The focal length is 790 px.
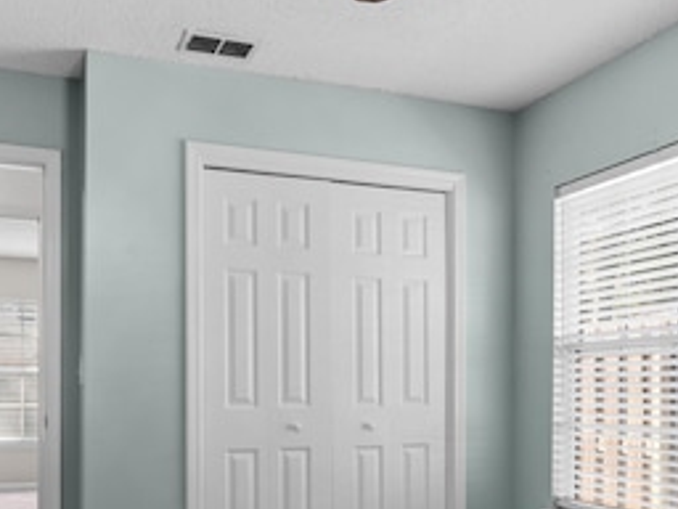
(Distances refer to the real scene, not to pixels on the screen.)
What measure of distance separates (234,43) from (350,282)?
3.66 ft

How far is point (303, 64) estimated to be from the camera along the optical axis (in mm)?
3513

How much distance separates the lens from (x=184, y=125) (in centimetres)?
343

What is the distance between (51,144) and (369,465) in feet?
6.64

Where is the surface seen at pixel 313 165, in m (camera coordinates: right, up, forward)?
(-0.12, 0.37, 3.61)

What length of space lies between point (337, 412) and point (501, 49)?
167 cm

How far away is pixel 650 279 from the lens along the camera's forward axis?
3159 mm

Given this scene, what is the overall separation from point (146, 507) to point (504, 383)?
1.82 metres

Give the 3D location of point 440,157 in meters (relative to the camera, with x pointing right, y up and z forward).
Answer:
(0.48, 0.44, 3.90)

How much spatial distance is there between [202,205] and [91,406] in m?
0.97

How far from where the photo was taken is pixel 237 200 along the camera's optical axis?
3.48m

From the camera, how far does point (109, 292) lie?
320 cm

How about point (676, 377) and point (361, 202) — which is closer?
point (676, 377)

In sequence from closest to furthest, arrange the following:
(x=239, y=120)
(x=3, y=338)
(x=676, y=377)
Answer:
(x=676, y=377)
(x=239, y=120)
(x=3, y=338)

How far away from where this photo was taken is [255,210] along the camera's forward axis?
350 cm

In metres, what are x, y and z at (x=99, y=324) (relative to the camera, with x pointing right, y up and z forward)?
(-0.98, -0.29, 3.16)

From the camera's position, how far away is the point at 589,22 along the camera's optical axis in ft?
10.3

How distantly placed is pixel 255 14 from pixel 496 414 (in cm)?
211

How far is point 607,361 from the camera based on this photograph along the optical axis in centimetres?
333

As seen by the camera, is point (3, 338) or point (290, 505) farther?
point (3, 338)

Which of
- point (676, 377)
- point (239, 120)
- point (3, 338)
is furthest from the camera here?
point (3, 338)

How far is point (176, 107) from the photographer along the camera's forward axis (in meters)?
3.44
